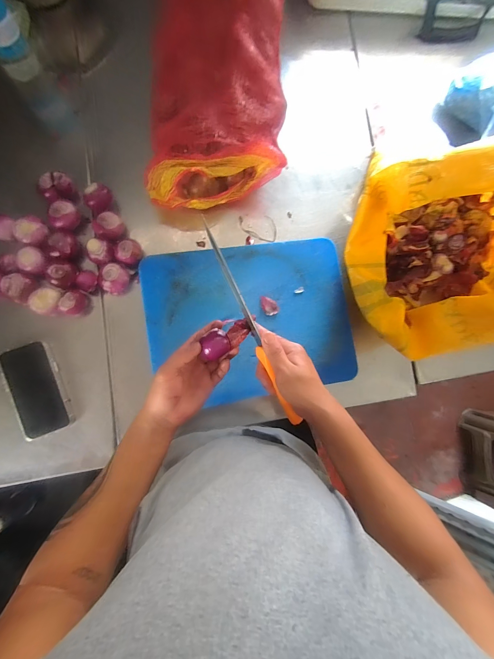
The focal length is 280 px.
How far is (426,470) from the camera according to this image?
1441 mm

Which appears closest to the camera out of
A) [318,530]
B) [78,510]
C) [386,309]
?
[318,530]

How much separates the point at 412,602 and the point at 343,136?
0.77m

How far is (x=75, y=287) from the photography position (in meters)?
0.51

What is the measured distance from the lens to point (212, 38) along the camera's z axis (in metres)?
0.49

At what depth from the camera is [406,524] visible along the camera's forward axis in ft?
1.06

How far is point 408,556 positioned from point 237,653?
10.37 inches

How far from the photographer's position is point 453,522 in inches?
38.75

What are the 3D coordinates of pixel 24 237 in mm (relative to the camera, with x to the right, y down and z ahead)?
(-390, -161, 489)

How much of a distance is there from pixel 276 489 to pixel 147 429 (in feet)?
0.64

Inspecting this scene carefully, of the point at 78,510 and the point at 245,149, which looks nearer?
the point at 78,510

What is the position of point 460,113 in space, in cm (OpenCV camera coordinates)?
(49.8, -50.4, 65.1)

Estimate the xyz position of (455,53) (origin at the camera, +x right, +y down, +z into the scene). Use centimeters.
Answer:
(50.4, -66.6, 67.4)

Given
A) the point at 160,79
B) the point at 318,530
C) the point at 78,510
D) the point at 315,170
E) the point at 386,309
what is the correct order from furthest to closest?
the point at 315,170 > the point at 160,79 > the point at 386,309 > the point at 78,510 > the point at 318,530

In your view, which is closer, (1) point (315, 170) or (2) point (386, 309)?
(2) point (386, 309)

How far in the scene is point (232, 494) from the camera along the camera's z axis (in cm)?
27.1

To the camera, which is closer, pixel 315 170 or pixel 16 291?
pixel 16 291

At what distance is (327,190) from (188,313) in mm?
405

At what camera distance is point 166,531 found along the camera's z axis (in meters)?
0.23

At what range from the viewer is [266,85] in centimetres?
50.9

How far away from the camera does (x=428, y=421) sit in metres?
1.58

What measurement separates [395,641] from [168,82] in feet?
2.51

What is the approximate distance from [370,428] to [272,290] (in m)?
1.13
